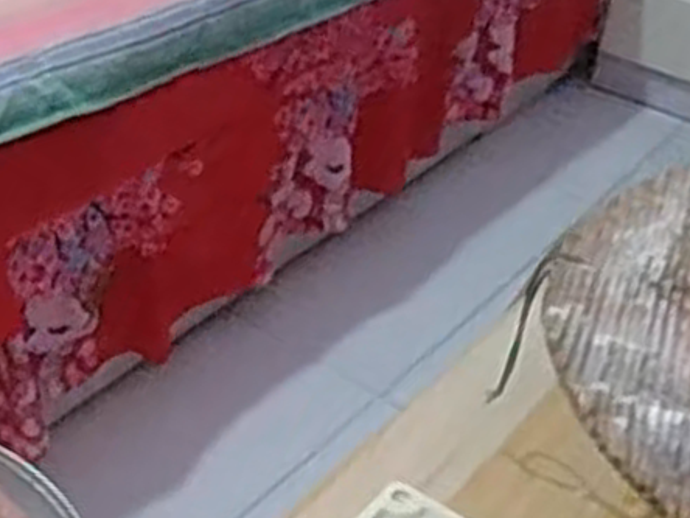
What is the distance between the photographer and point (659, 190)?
0.648 meters

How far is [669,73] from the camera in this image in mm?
2137

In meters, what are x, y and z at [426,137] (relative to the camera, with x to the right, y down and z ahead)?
(0.117, -0.180, 1.721)

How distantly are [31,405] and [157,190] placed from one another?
27.4 cm

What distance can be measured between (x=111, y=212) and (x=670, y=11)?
1242mm

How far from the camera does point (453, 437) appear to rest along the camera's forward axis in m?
0.656

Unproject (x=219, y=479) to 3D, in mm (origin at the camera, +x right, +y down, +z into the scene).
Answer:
(-145, 254, 1314)

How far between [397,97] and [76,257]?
585 mm

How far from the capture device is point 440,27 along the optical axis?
5.390ft

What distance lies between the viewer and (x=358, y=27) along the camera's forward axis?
1.472 meters

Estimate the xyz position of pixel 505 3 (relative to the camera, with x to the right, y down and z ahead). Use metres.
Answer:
(0.240, -0.388, 1.782)

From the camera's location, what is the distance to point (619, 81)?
2.180 meters

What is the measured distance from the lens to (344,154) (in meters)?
1.552

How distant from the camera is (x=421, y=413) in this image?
2.203ft

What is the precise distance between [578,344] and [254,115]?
0.901 meters

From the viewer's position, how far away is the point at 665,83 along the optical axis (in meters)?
2.159

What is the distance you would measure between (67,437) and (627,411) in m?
0.991

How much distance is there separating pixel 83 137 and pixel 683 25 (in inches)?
50.65
